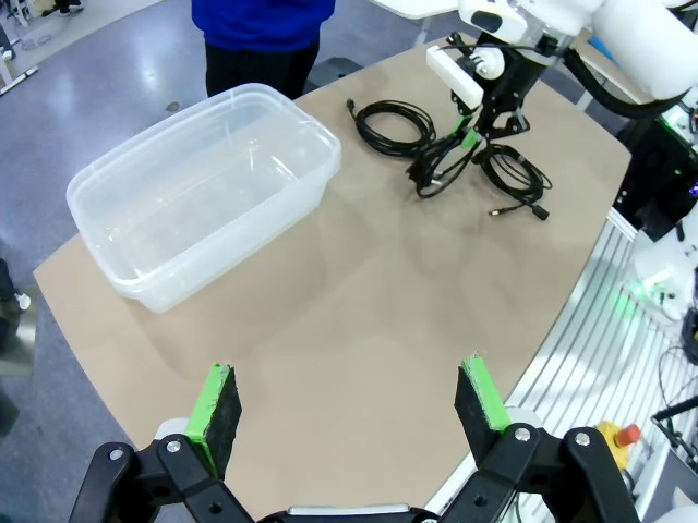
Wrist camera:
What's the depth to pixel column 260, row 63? The depth is 0.86 m.
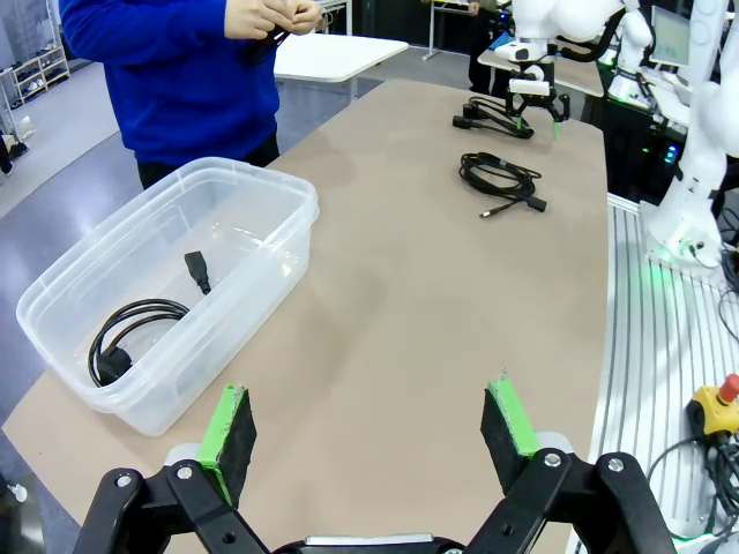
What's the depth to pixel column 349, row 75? The depth is 1.14 m.
